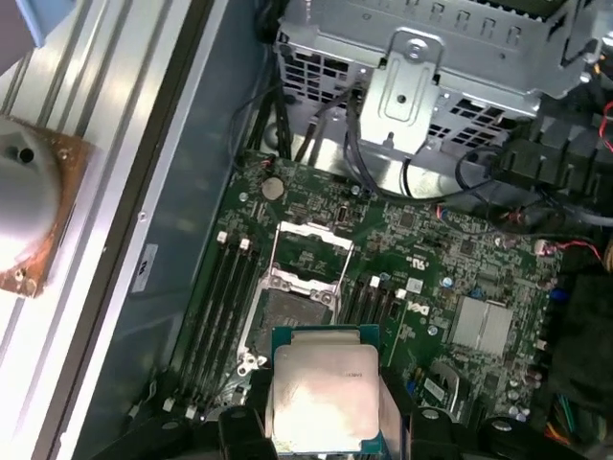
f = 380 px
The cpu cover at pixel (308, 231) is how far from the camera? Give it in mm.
293 mm.
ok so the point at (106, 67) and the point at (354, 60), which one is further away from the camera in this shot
The point at (106, 67).
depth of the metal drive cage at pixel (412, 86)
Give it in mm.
265 mm.
